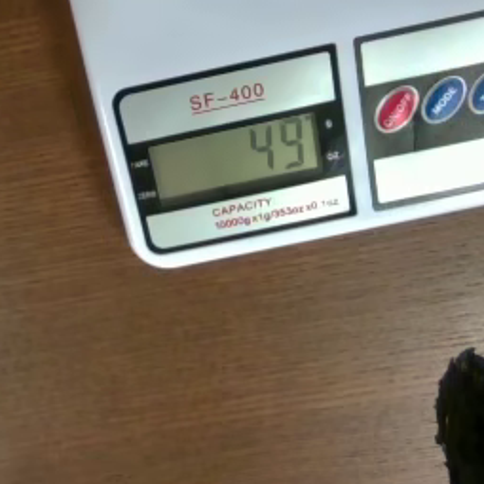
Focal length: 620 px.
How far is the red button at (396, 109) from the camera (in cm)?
18.0
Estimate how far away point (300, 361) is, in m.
0.225
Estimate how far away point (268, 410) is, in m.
0.229
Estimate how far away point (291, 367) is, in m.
0.225
